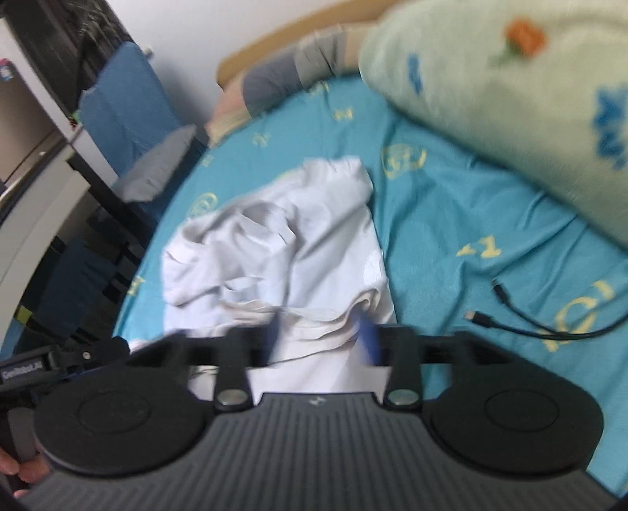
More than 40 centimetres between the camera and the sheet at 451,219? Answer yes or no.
No
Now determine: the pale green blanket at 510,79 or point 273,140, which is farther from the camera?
That would be point 273,140.
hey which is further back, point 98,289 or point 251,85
The farther one is point 98,289.
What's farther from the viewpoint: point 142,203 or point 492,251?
My answer is point 142,203.
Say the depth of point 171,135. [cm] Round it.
Approximately 101 centimetres.
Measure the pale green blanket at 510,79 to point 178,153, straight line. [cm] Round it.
Best guess: 103 centimetres.
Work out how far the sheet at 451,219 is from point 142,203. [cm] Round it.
The distance is about 94 centimetres.
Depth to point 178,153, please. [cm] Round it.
94 centimetres or so.
